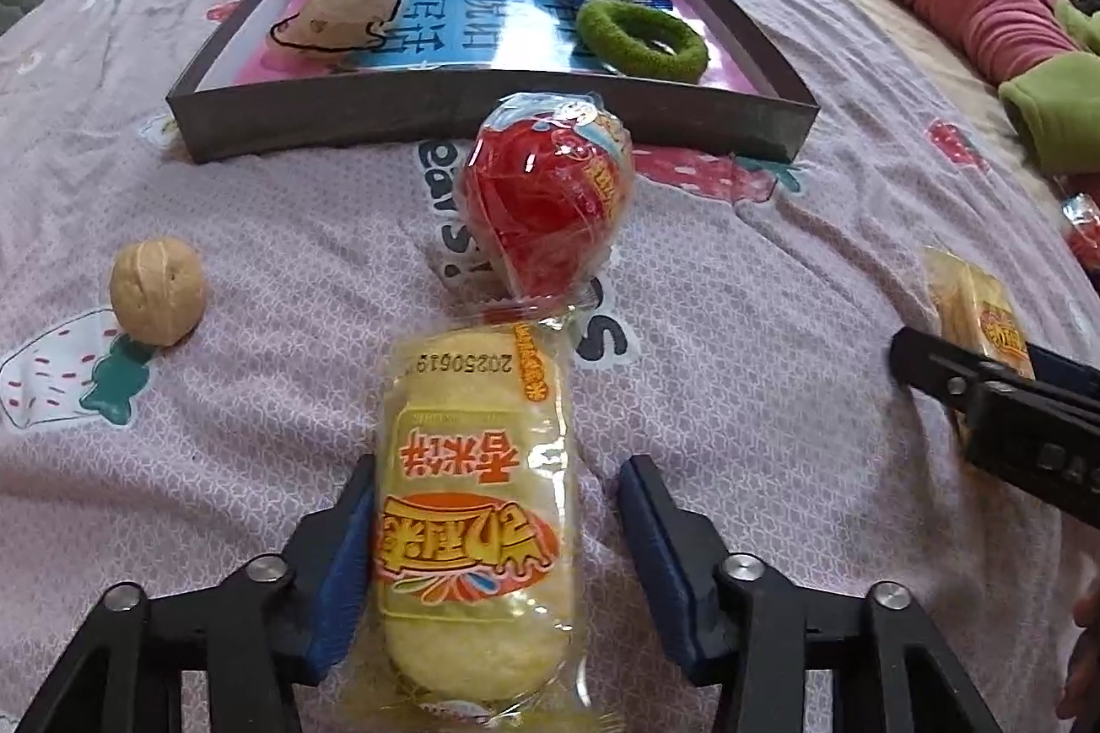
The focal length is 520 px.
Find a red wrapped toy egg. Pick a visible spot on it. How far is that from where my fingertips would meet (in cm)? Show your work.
Where the fingertips would meet: pixel (510, 467), depth ≈ 13.1 cm
Red wrapped toy egg: pixel (545, 193), depth ≈ 12.8 cm
Ahead = object depth - fingertip depth = 12.8 - 13.1 = -0.3 cm
Right of the fingertips ≈ 0.9 cm
Down from the fingertips ≈ -7.0 cm
Straight-line distance = √(ahead² + right² + down²) = √((-0.3)² + 0.9² + (-7.0)²) = 7.1 cm
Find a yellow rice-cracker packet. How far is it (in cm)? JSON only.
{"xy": [476, 514], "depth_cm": 9.1}
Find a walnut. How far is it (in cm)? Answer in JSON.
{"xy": [155, 290], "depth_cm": 12.7}
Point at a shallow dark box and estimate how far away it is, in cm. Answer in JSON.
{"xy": [428, 107], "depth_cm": 19.7}
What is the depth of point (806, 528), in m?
0.114
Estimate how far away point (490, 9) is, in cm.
28.1
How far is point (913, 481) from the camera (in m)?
0.122
